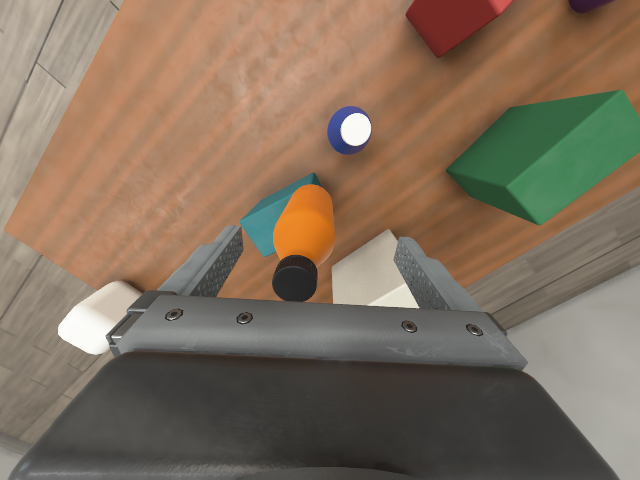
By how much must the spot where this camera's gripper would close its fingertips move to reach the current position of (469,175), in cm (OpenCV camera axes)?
(25.9, -11.5, 23.1)

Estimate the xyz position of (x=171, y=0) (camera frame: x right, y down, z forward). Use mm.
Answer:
(-245, -396, 375)

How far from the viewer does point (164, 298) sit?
0.073m

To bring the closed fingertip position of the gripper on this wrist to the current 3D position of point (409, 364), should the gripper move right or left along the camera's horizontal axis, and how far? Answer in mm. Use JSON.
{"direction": "right", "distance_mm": 23}

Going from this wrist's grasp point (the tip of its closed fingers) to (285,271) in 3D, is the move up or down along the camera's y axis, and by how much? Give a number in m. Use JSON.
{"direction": "down", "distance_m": 0.020}

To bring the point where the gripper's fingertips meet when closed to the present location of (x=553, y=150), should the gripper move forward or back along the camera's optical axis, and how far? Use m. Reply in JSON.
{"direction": "forward", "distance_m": 0.127}

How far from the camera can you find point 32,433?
2439mm

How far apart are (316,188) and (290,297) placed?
7.74 inches

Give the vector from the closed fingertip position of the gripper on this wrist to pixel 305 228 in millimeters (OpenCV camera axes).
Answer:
(-14, -13, 47)

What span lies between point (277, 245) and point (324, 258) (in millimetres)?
47

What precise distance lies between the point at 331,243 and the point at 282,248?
0.175ft

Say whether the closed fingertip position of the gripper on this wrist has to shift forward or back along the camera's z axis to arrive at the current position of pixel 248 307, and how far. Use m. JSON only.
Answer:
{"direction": "back", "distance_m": 0.092}

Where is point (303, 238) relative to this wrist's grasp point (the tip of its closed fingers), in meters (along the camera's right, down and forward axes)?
(-0.015, -0.004, 0.038)

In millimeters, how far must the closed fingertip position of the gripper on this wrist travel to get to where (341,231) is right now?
379

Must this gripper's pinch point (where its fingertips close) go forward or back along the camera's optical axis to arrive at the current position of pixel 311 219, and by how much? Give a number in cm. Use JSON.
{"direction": "forward", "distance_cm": 5.8}

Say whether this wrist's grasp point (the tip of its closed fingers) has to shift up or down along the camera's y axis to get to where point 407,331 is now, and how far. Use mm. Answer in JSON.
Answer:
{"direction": "down", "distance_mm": 25}

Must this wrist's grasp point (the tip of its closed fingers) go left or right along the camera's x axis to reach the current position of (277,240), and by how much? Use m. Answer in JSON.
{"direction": "left", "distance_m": 0.042}

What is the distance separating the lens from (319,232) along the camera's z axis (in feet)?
0.709

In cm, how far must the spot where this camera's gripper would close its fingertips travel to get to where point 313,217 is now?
6.6

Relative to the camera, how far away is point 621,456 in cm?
101.9
